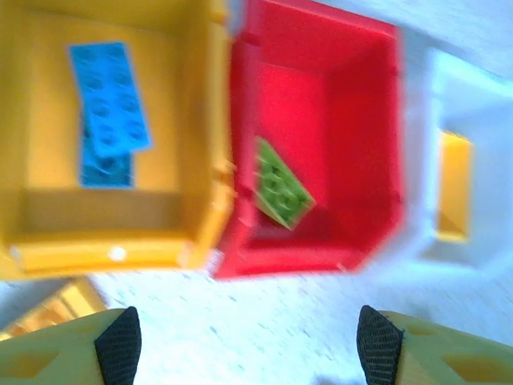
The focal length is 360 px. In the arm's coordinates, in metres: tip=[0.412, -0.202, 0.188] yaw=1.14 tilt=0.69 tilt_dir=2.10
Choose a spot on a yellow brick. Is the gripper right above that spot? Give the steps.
Yellow brick: at (455, 186)
Spot straight below the gripper: (153, 267)
Error right in the picture ≈ 0.282 m
Error up in the picture ≈ 0.061 m
Picture right, in the arm's axes = (cos(yaw), sin(yaw)) = (cos(1.14), sin(1.14)) = (0.418, 0.909)
Picture up, in the arm's axes = (-sin(yaw), cos(yaw)) = (-0.909, 0.418)
Move = error right · picture right + error up · picture up = 0.282 · (0.418, 0.909) + 0.061 · (-0.909, 0.418) = (0.062, 0.282) m
Target = tip + move = (0.412, -0.202) + (0.062, 0.282) = (0.474, 0.080) m
Distance to move = √(0.062² + 0.282²) = 0.289 m
Lined up (within 0.02 m)? 0.289 ≥ 0.02, so no
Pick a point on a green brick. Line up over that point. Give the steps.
Green brick: at (281, 182)
Spot straight below the gripper: (153, 267)
Error right in the picture ≈ 0.093 m
Error up in the picture ≈ 0.058 m
Picture right, in the arm's axes = (cos(yaw), sin(yaw)) = (cos(1.14), sin(1.14)) = (0.418, 0.909)
Picture up, in the arm's axes = (-sin(yaw), cos(yaw)) = (-0.909, 0.418)
Move = error right · picture right + error up · picture up = 0.093 · (0.418, 0.909) + 0.058 · (-0.909, 0.418) = (-0.014, 0.109) m
Target = tip + move = (0.412, -0.202) + (-0.014, 0.109) = (0.398, -0.093) m
Distance to move = √((-0.014)² + 0.109²) = 0.110 m
Lined up before moving (within 0.02 m)? 0.110 ≥ 0.02, so no
